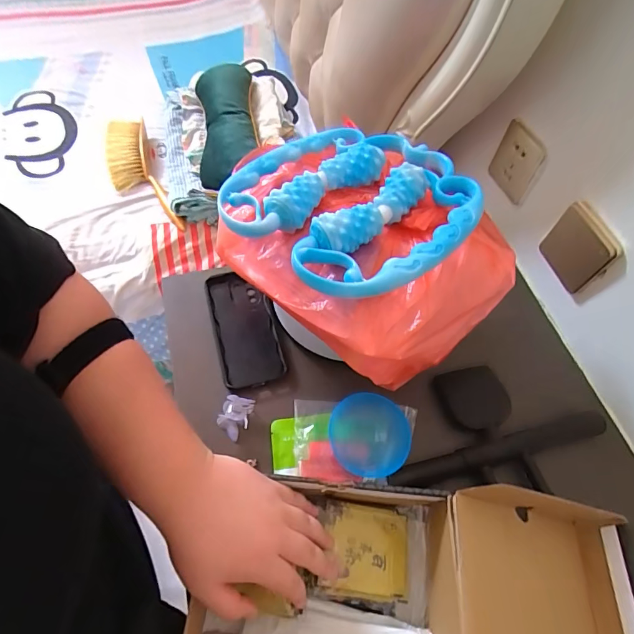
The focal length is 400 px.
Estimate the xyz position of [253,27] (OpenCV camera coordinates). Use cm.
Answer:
(-18.4, -83.9, 117.4)

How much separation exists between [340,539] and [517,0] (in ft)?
1.800

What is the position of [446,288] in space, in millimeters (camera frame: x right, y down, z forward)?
(115, -25, 361)

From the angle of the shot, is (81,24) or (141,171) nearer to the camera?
(141,171)

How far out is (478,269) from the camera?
14.87 inches

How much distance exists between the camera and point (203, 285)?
55.1 cm

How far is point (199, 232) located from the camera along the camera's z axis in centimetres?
85.6

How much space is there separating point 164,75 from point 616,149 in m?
1.096

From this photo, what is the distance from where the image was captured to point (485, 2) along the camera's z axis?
0.423 m

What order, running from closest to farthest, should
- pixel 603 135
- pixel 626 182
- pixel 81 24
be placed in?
pixel 603 135
pixel 626 182
pixel 81 24

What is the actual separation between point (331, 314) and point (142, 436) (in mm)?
182

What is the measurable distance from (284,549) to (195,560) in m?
0.065

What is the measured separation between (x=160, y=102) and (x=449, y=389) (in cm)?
103.3

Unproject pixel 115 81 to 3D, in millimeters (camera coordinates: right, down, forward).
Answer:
(-567, -664, 1141)

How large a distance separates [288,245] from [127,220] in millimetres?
608

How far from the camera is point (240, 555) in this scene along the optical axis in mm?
293

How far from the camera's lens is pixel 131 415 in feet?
0.950

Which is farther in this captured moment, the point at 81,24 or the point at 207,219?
the point at 81,24

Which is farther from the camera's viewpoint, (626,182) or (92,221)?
(92,221)

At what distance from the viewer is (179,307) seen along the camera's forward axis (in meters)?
0.553

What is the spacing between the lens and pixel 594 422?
479 mm

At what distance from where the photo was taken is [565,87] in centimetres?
51.5

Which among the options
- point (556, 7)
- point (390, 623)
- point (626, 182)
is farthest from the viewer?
point (626, 182)
